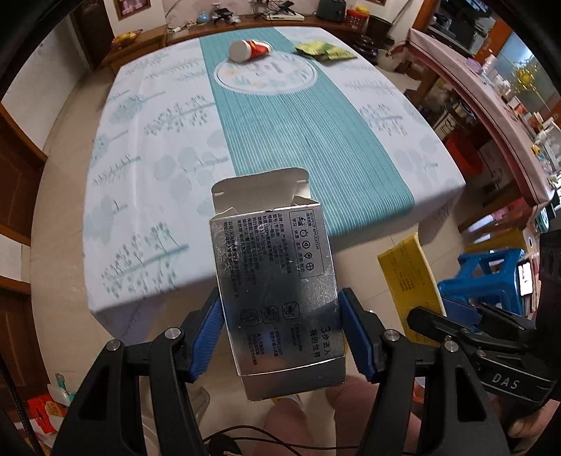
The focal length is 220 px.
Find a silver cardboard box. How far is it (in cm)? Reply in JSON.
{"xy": [275, 291], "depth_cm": 10.3}
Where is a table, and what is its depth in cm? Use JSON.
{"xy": [147, 147], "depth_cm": 25.6}
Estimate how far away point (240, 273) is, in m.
0.103
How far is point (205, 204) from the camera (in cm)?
23.7
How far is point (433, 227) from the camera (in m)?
0.423
